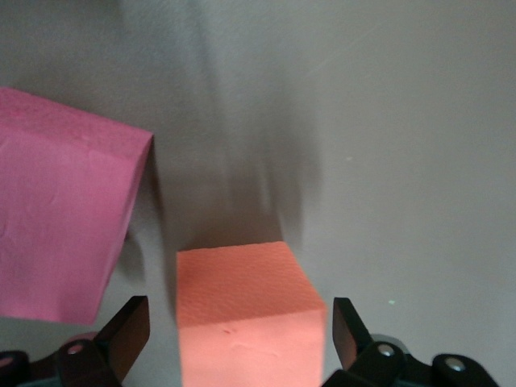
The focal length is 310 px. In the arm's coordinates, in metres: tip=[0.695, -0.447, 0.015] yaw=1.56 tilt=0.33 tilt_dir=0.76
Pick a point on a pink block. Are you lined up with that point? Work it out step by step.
Pink block: pixel (72, 163)
Where the gripper would land: (240, 315)
Offset right in the picture ≈ -0.051 m
Offset up in the picture ≈ 0.093 m
Picture right, in the arm's axes = (cos(yaw), sin(yaw)) = (cos(1.56), sin(1.56)) = (0.011, 1.000)
Picture up, in the arm's axes = (-sin(yaw), cos(yaw)) = (-1.000, 0.011)
Move = offset right × picture right + offset up × picture up = -0.051 × (0.011, 1.000) + 0.093 × (-1.000, 0.011) = (-0.094, -0.050) m
Target = tip + move = (0.695, -0.447) + (-0.094, -0.050) = (0.601, -0.497) m
Distance to move = √((-0.094)² + (-0.050)²) = 0.106 m
Lined up (within 0.02 m)? 0.106 ≥ 0.02, so no
